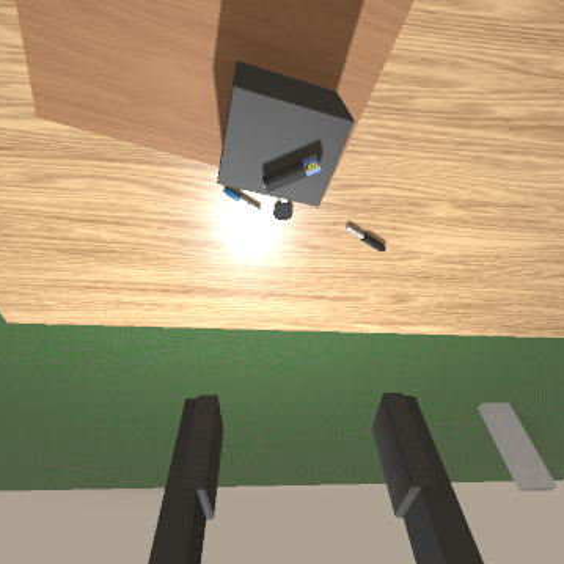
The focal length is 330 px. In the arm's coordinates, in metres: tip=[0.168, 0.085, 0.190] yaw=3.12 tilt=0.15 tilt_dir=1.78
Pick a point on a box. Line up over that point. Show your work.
Box: at (282, 132)
Spot straight below the gripper: (271, 150)
Offset right in the picture ~ 0.009 m
Offset up in the picture ~ 0.014 m
Picture right, in the arm's axes = (cos(yaw), sin(yaw)) = (cos(3.12), sin(3.12)) = (-1.000, 0.022)
Picture up, in the arm's axes = (-sin(yaw), cos(yaw)) = (-0.022, -1.000)
Move = offset right * picture right + offset up * picture up = 0.009 * (-1.000, 0.022) + 0.014 * (-0.022, -1.000) = (-0.009, -0.014) m
New position = tip + move = (0.168, 0.085) + (-0.009, -0.014) = (0.159, 0.071) m
Length of the move = sqrt((-0.009)**2 + (-0.014)**2) = 0.017 m
Lined up before the move (within 0.02 m)? 0.017 < 0.02, so yes
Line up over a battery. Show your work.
Battery: at (291, 173)
Spot straight below the gripper: (271, 150)
Offset right in the picture ~ 0.016 m
Offset up in the picture ~ -0.015 m
Picture right, in the arm's axes = (cos(yaw), sin(yaw)) = (cos(3.12), sin(3.12)) = (-1.000, 0.022)
Picture up, in the arm's axes = (-sin(yaw), cos(yaw)) = (-0.022, -1.000)
Move = offset right * picture right + offset up * picture up = 0.016 * (-1.000, 0.022) + (-0.015) * (-0.022, -1.000) = (-0.016, 0.015) m
New position = tip + move = (0.168, 0.085) + (-0.016, 0.015) = (0.152, 0.100) m
Length of the move = sqrt((-0.016)**2 + 0.015**2) = 0.022 m
Lined up before the move (within 0.02 m)? 0.022 >= 0.02, so no
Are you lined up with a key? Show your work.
Key: at (283, 209)
Spot straight below the gripper: (271, 150)
Offset right in the picture ~ 0.017 m
Offset up in the picture ~ -0.106 m
Picture right, in the arm's axes = (cos(yaw), sin(yaw)) = (cos(3.12), sin(3.12)) = (-1.000, 0.022)
Picture up, in the arm's axes = (-sin(yaw), cos(yaw)) = (-0.022, -1.000)
Move = offset right * picture right + offset up * picture up = 0.017 * (-1.000, 0.022) + (-0.106) * (-0.022, -1.000) = (-0.015, 0.106) m
New position = tip + move = (0.168, 0.085) + (-0.015, 0.106) = (0.153, 0.191) m
Length of the move = sqrt((-0.015)**2 + 0.106**2) = 0.107 m
Lined up (within 0.02 m)? 0.107 >= 0.02, so no
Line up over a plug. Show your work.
Plug: at (241, 198)
Spot straight below the gripper: (271, 150)
Offset right in the picture ~ -0.033 m
Offset up in the picture ~ -0.086 m
Picture right, in the arm's axes = (cos(yaw), sin(yaw)) = (cos(3.12), sin(3.12)) = (-1.000, 0.022)
Picture up, in the arm's axes = (-sin(yaw), cos(yaw)) = (-0.022, -1.000)
Move = offset right * picture right + offset up * picture up = -0.033 * (-1.000, 0.022) + (-0.086) * (-0.022, -1.000) = (0.035, 0.085) m
New position = tip + move = (0.168, 0.085) + (0.035, 0.085) = (0.203, 0.170) m
Length of the move = sqrt(0.035**2 + 0.085**2) = 0.092 m
Lined up before the move (within 0.02 m)? 0.092 >= 0.02, so no
